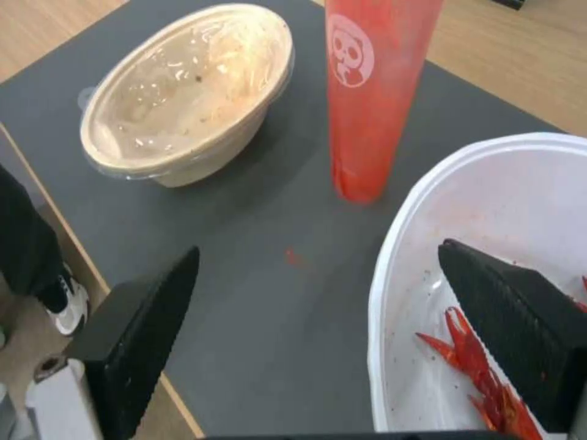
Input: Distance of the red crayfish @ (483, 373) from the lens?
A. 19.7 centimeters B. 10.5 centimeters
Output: A
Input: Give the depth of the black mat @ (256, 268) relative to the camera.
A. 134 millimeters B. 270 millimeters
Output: B
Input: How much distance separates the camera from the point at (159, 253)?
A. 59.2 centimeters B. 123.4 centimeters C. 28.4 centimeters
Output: C
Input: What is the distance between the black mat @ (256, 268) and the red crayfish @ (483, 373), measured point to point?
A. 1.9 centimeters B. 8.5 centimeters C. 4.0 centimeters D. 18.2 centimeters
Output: D
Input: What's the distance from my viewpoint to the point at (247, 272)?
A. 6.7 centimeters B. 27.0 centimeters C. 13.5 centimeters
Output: B
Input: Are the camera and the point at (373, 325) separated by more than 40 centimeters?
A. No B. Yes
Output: A
